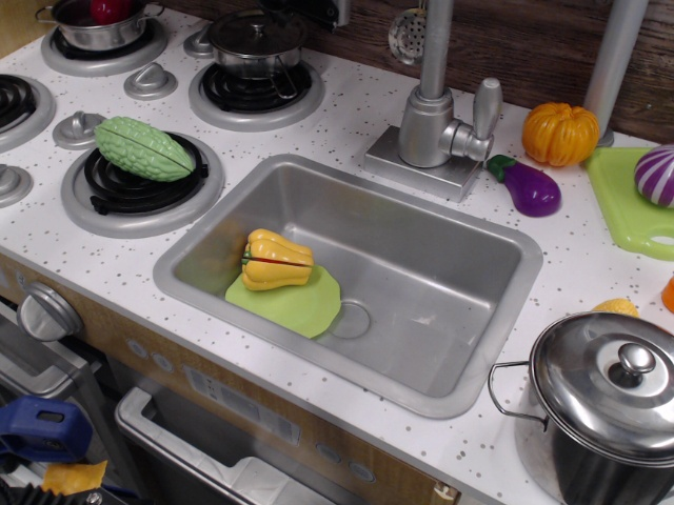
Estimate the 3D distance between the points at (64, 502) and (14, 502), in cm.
2.0
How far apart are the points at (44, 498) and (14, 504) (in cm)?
1.2
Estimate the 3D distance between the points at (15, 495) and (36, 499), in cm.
0.9
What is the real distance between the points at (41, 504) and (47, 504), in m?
0.003
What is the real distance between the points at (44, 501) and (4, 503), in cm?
1.6
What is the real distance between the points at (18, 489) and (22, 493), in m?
0.003
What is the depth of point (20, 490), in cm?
26.4
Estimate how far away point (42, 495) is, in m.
0.263
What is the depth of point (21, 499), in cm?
26.1
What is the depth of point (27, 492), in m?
0.263
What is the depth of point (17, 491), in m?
0.264
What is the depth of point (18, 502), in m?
0.261
